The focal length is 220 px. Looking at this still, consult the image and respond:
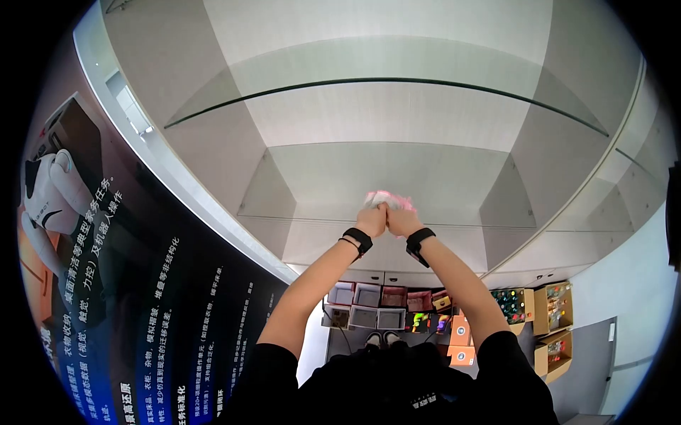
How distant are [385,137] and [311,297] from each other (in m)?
0.603

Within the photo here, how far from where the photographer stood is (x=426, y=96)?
22.02 inches

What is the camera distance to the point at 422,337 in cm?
113.1

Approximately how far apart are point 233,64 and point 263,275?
0.846 meters

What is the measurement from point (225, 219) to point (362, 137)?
21.20 inches

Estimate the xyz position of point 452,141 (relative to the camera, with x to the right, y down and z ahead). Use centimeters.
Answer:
(36.9, -27.6, 71.1)

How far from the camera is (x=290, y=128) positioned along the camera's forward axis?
0.728m

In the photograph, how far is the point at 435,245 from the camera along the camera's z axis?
0.378 metres

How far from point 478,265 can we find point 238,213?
3.333 feet

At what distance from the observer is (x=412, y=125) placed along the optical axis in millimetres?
668

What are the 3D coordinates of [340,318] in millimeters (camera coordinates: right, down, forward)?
(-76, 673, 1325)

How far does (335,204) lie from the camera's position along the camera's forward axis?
3.476ft

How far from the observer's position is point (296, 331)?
28.4cm

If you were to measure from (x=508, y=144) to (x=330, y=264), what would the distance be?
0.786 m

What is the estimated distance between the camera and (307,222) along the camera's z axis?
1.110 m

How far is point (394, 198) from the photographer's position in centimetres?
58.3

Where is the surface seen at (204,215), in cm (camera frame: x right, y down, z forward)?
(-41.4, -0.2, 51.5)
